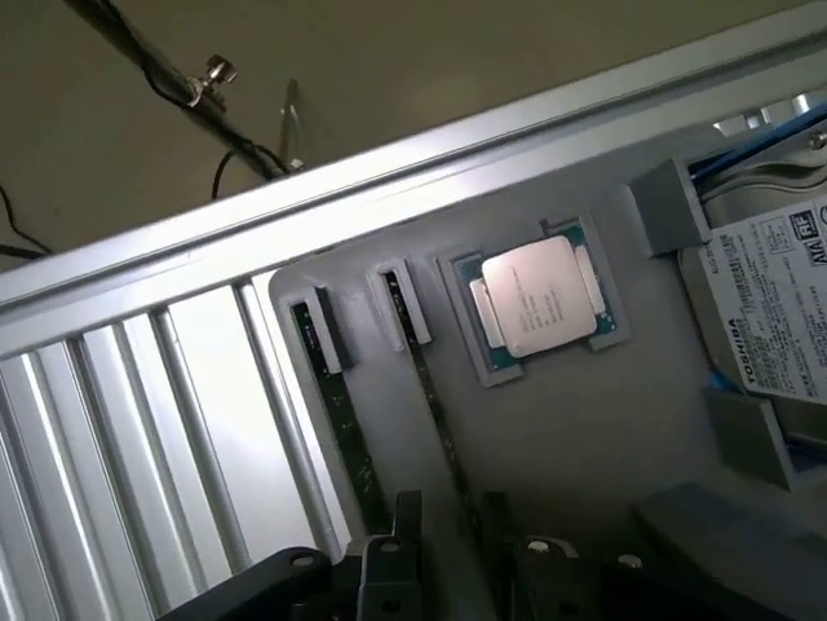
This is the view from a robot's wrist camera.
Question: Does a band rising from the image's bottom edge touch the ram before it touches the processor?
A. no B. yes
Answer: B.

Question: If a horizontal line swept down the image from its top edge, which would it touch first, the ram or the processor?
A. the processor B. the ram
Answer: A.

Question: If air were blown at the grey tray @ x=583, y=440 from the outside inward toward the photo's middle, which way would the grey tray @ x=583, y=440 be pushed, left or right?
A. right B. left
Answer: B.

